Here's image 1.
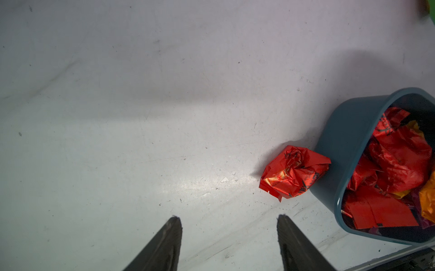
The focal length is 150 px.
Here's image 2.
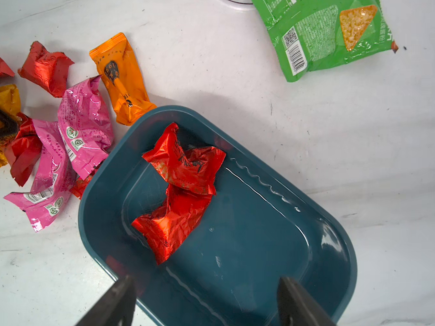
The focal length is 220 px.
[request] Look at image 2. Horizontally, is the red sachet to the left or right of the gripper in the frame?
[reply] Left.
